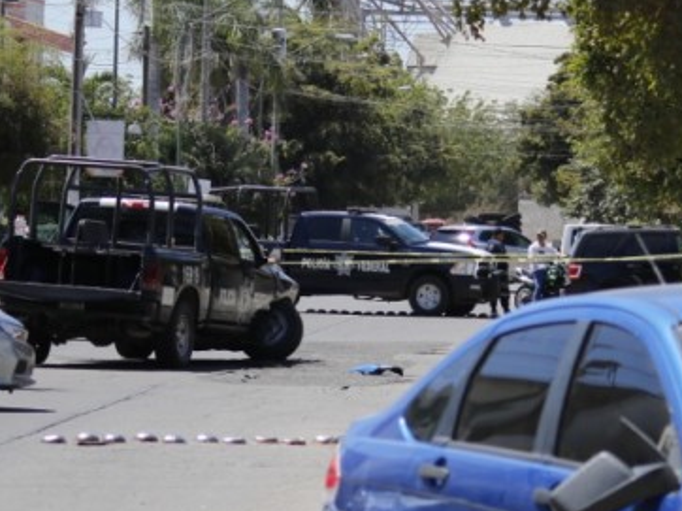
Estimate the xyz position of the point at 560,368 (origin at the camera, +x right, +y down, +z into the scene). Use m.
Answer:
(0.72, 0.37, 7.94)

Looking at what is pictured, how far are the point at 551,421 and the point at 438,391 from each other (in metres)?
0.85

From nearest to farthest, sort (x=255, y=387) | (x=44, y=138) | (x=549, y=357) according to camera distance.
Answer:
(x=549, y=357) → (x=255, y=387) → (x=44, y=138)

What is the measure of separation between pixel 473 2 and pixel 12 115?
43.2 meters

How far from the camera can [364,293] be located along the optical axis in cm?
5229

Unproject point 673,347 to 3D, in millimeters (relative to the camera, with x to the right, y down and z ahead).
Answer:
(1021, 283, 7477)

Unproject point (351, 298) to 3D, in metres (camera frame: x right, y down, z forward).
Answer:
(0.26, 1.08, 60.79)

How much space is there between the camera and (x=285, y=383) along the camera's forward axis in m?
29.7

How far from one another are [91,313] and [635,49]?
1272 cm

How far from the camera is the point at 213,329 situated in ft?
108

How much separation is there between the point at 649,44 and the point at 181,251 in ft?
48.3

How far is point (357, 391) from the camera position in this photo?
2858cm

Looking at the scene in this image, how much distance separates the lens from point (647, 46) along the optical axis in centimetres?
1728

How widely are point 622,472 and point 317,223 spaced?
4538 cm

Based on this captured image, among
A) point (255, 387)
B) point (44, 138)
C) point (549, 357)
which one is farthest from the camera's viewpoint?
point (44, 138)

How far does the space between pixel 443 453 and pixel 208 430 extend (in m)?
14.7

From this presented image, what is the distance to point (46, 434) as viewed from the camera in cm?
2155

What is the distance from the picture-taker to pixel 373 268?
170ft

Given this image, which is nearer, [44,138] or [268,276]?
[268,276]

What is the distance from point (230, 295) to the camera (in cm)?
3264

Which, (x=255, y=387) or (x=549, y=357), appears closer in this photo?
(x=549, y=357)

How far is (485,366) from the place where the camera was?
27.6ft
